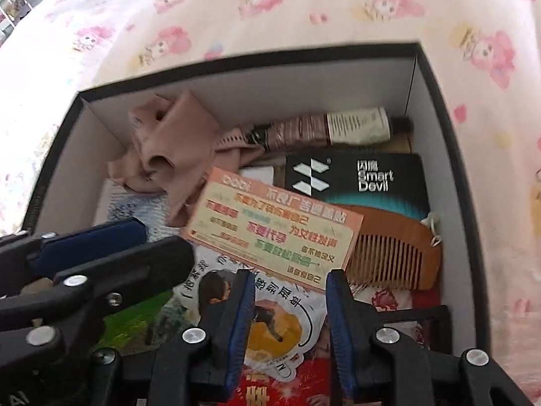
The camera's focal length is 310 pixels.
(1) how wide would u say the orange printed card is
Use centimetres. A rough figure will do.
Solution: About 5 cm
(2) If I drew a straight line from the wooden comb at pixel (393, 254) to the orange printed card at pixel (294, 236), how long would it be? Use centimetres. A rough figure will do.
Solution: About 6 cm
